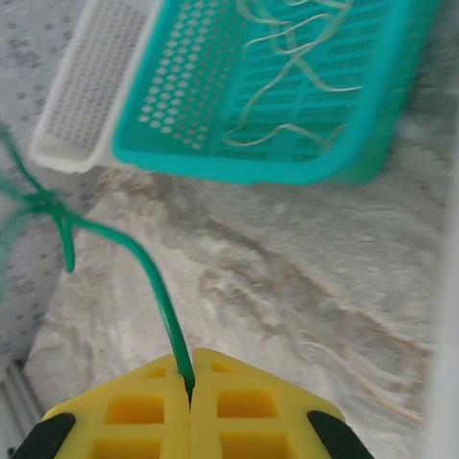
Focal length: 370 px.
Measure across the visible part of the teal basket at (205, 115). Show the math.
Real size ≈ 24.4 cm
Edge pixels: (130, 92), (406, 92)
Apparent size = 406 - 130 = 276 px
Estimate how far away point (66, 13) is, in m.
0.584
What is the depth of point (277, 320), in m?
0.306
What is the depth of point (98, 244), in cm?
55.2
